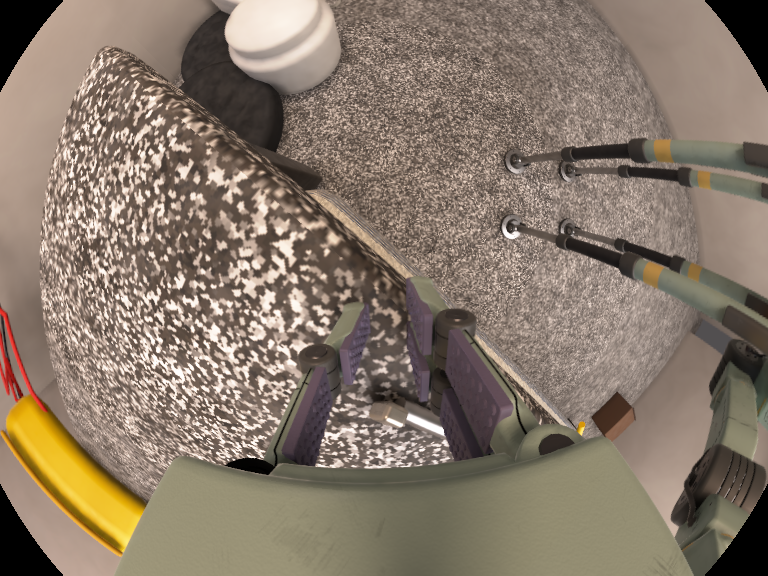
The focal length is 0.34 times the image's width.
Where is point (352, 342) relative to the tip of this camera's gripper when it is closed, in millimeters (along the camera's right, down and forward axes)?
(-14, 1, -24)

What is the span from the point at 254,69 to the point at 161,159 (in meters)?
0.707

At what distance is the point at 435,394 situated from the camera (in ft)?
0.319

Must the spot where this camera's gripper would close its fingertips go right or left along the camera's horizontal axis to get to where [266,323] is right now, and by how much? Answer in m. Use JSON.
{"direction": "left", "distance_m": 0.072}

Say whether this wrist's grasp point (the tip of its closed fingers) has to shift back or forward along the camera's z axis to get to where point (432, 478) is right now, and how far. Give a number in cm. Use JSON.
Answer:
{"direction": "back", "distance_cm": 9.4}

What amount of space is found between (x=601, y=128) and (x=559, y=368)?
127.3 cm

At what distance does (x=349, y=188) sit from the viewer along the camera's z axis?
2.759 ft

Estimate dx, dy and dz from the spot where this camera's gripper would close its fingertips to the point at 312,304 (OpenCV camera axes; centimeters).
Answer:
(-4.1, -1.2, 1.3)

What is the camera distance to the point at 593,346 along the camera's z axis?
3.771ft

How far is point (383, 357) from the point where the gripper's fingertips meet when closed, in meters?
0.034

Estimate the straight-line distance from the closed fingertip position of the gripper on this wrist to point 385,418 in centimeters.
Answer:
5.9

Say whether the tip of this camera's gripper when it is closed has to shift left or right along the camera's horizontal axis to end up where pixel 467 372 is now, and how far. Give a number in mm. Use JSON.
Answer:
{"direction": "right", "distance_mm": 22}

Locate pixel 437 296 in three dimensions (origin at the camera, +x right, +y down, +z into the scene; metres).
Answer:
(0.023, 0.004, 0.111)

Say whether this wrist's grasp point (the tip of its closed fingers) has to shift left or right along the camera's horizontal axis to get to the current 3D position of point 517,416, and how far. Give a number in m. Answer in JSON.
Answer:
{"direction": "right", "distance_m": 0.029}

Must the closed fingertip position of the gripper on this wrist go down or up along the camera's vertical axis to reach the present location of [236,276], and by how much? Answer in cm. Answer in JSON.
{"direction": "up", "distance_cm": 2.8}

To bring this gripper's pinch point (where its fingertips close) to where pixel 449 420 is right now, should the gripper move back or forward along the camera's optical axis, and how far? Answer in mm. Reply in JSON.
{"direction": "back", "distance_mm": 46}

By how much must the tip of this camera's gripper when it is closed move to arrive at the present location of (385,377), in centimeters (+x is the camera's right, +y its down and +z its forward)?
(0.0, 3.7, 3.3)

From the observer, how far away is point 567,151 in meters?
0.495

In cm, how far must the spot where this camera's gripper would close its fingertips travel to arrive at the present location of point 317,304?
4.2

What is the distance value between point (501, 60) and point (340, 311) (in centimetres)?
114.6
